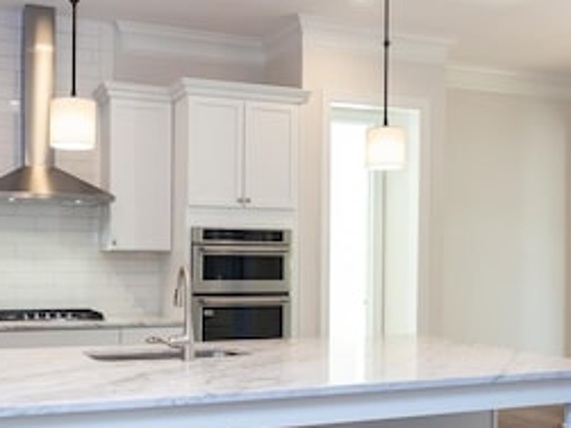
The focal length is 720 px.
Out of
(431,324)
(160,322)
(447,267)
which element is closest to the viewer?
(160,322)

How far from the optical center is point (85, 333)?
4.28 metres

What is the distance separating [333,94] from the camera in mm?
5242

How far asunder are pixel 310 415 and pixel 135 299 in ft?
9.39

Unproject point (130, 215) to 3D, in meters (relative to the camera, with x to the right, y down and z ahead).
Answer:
(-1.04, 0.01, 4.71)

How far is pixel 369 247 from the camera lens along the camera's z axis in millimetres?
5935

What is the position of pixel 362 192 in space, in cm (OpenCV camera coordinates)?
(58, -16, 598)

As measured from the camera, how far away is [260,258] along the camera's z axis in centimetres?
484

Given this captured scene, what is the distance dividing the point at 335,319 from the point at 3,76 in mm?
3102

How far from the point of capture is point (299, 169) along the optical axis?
5.07m

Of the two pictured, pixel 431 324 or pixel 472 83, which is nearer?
pixel 431 324

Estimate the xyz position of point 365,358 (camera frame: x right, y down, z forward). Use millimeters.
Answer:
(304, 585, 2936)

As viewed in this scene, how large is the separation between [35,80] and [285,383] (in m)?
3.12

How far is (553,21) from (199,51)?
8.16ft

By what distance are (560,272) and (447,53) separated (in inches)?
102

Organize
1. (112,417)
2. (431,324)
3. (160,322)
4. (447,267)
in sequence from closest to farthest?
(112,417)
(160,322)
(431,324)
(447,267)

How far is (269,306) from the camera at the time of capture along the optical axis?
4828 millimetres

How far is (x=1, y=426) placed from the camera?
1889 millimetres

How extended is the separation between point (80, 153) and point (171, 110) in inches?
27.4

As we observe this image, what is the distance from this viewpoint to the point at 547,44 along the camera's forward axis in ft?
19.9

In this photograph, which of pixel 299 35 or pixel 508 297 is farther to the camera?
pixel 508 297

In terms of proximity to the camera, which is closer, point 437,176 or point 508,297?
point 437,176

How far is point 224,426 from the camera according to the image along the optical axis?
7.28 ft
